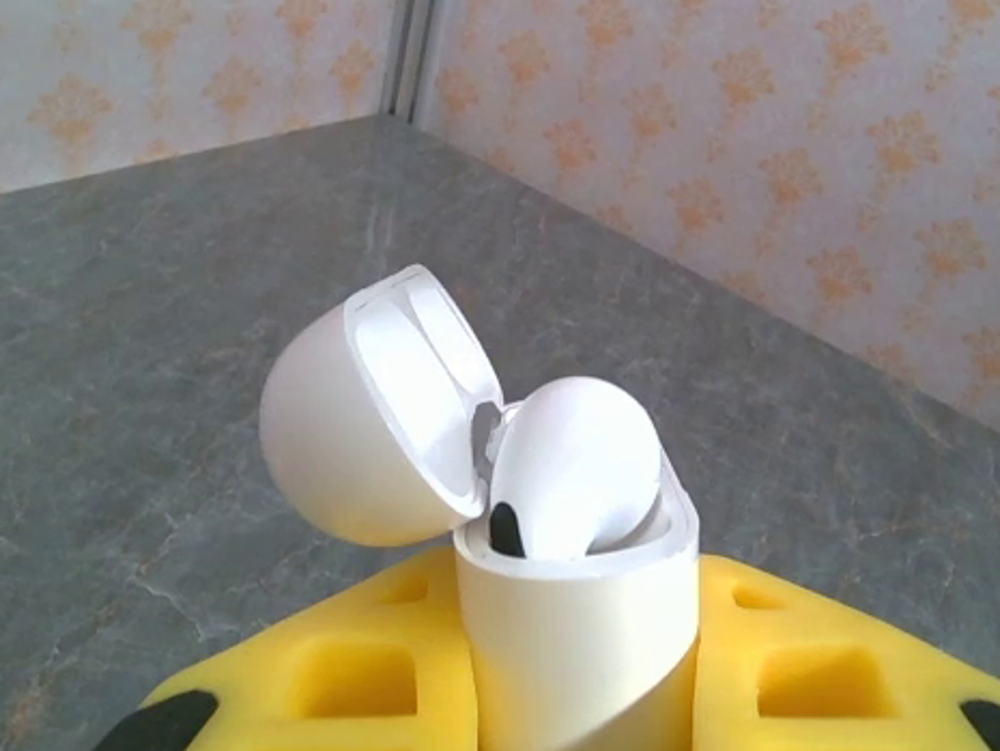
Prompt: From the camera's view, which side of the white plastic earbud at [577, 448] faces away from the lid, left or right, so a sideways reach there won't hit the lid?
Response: right

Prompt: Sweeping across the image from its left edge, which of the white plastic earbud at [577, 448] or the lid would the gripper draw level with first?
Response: the lid

